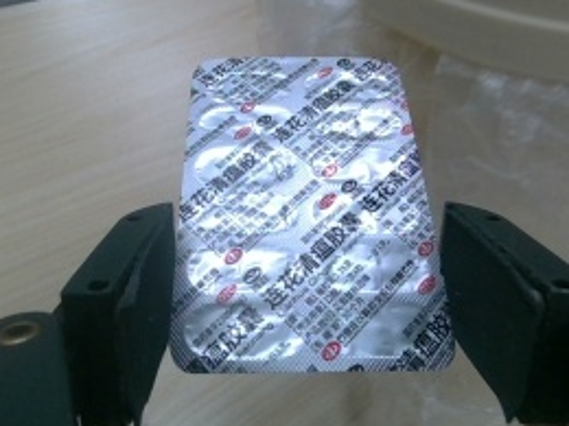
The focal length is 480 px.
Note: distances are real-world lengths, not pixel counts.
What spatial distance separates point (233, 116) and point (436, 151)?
6.9cm

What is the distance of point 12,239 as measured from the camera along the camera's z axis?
229 mm

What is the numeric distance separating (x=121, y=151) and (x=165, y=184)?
1.51 inches

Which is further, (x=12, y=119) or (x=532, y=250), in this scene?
(x=12, y=119)

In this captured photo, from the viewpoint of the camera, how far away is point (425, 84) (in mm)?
151

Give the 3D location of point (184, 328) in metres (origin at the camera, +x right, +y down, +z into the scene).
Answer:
(-0.019, 0.022, 0.091)

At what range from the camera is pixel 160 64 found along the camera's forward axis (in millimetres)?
339

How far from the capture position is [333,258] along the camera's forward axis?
9.8 cm

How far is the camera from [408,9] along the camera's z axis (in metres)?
0.143

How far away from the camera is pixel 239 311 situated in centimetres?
9.3

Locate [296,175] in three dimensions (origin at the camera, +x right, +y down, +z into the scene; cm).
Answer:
(0.3, -0.8, 10.8)

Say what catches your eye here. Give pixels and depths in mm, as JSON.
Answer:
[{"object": "silver blister pack", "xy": [307, 217], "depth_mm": 102}]

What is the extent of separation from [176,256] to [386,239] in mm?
44

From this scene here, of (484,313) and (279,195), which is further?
(279,195)

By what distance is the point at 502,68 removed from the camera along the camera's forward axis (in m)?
0.132

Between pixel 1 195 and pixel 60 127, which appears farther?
pixel 60 127

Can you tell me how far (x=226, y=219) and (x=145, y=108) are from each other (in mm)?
230

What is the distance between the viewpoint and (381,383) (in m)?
0.198
